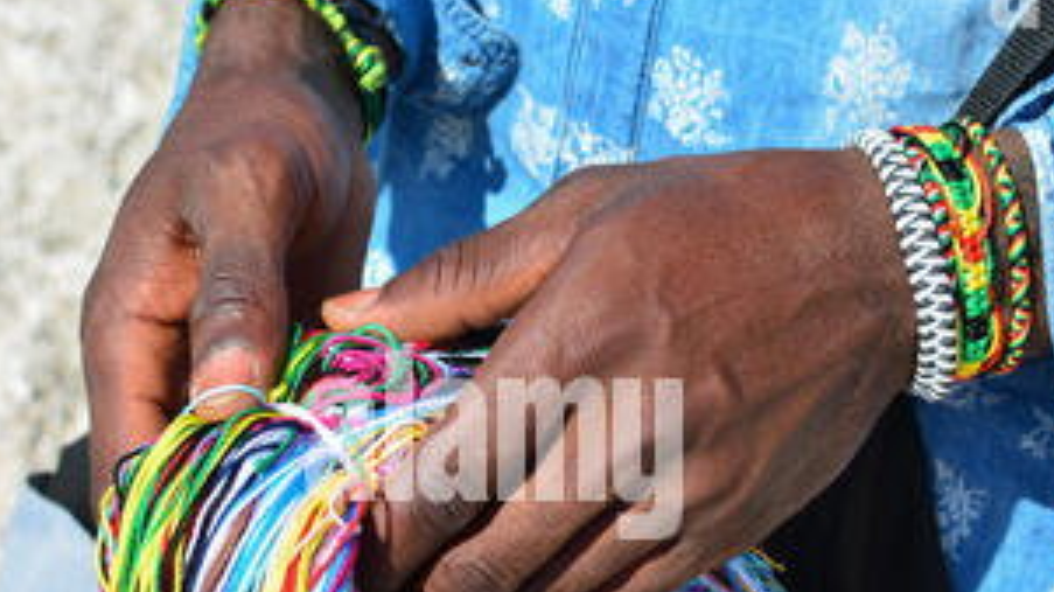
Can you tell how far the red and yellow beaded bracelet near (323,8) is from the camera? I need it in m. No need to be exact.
0.62 metres
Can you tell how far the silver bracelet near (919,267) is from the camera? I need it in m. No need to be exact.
0.51 metres
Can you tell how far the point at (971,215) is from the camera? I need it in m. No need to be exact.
0.51 metres
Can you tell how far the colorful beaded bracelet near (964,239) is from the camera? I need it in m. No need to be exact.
0.51 metres
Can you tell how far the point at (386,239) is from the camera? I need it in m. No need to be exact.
0.68 metres
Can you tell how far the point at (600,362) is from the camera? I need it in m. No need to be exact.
0.49 metres
